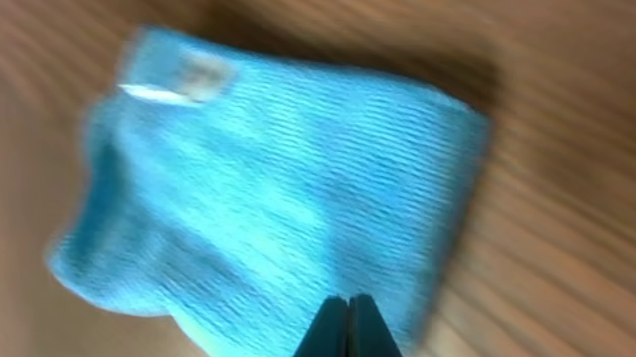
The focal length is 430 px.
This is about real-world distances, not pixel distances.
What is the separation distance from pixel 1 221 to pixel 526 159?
298 millimetres

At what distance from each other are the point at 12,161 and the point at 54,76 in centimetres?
6.2

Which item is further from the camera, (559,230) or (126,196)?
(126,196)

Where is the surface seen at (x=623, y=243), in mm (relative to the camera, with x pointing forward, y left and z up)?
(140, -104, -22)

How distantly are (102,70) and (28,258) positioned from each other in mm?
124

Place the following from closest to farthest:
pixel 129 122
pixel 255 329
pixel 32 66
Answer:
1. pixel 255 329
2. pixel 129 122
3. pixel 32 66

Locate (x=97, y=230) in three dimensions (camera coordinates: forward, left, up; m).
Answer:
(0.200, 0.099, -0.024)

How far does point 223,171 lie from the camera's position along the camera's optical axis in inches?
7.13

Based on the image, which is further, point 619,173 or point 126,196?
point 126,196

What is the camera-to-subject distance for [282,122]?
0.558ft

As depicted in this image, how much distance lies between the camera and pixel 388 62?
17.0 centimetres

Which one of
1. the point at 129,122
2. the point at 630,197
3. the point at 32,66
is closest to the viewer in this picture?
the point at 630,197

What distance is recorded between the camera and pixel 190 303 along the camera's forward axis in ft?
0.591

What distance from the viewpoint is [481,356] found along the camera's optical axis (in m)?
0.162

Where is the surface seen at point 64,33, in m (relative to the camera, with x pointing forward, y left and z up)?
(0.243, 0.140, 0.080)

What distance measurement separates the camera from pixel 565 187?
0.481ft

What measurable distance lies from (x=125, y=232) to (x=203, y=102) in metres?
0.069

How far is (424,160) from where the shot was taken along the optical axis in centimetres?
15.4

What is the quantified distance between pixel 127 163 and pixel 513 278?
0.560ft

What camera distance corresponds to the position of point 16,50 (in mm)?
259

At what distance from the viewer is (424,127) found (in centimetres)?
15.3

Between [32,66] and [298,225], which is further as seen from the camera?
[32,66]

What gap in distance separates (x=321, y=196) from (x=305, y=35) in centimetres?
7.1
